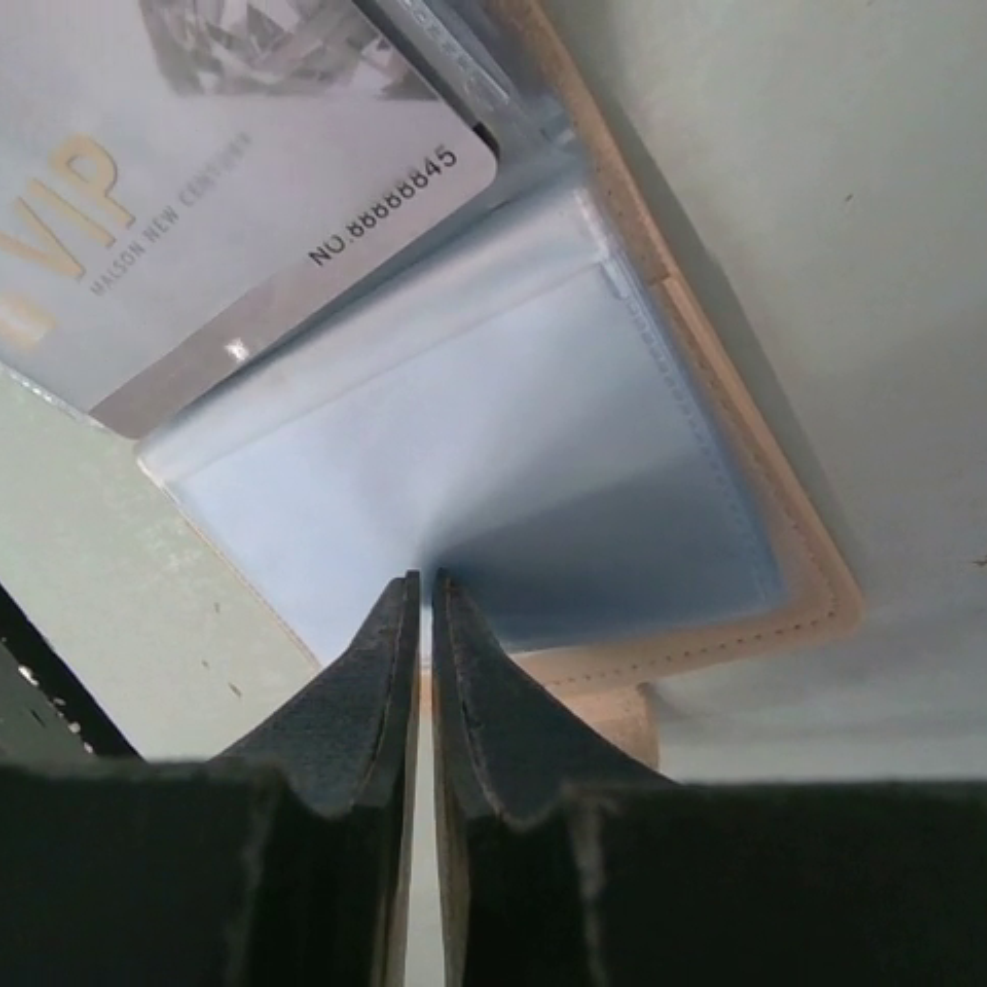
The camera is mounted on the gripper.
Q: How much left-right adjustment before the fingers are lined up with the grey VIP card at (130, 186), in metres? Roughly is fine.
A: left by 0.04 metres
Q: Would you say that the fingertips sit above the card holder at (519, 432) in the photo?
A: no
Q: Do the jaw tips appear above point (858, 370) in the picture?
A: no
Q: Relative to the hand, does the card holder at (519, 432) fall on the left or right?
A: right
